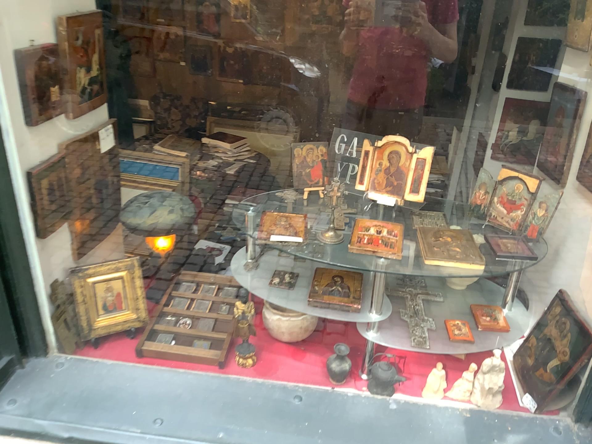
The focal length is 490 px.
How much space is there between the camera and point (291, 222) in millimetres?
1390

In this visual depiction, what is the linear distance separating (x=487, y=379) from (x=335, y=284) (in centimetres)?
49

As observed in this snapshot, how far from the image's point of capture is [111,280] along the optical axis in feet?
4.90

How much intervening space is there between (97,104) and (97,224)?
384 millimetres

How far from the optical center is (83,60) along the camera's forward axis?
52.7 inches

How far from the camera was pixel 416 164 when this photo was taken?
1085mm

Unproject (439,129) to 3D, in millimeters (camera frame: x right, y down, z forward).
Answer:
(308, -193, 1023)

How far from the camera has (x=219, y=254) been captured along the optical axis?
198cm

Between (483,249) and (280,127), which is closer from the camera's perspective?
(280,127)

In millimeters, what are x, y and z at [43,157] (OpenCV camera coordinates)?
(-641, -169, 1278)

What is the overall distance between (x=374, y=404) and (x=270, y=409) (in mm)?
275

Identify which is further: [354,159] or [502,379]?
[502,379]

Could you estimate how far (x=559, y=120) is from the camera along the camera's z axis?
1030mm

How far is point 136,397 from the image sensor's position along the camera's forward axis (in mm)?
1291

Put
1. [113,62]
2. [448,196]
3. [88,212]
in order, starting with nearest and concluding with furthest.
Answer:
[113,62]
[448,196]
[88,212]

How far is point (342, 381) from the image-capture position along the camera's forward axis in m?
1.38

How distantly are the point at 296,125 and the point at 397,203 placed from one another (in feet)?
1.00

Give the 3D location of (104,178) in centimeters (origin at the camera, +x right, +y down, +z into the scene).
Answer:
(-60, -14, 157)

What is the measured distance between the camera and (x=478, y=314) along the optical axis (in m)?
1.41

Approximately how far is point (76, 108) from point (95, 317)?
23.8 inches

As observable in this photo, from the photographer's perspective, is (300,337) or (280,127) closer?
(280,127)

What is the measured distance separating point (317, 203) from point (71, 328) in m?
0.81

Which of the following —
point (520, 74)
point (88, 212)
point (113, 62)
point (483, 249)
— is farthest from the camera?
point (88, 212)
